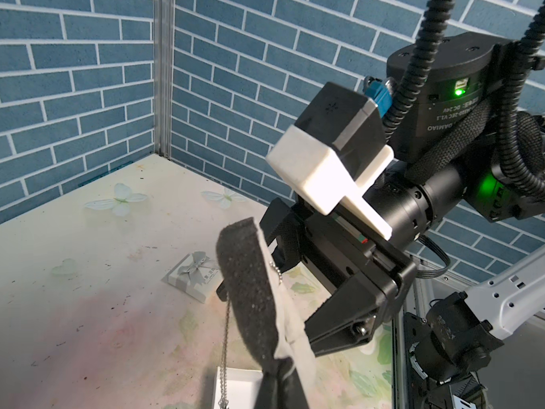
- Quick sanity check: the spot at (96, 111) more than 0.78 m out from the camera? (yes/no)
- No.
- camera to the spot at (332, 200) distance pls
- About 0.122 m.
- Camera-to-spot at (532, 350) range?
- About 0.548 m.
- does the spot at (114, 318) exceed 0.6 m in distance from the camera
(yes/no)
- No.
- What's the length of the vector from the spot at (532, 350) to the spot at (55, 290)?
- About 0.912 m.
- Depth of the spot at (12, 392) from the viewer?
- About 0.301 m.
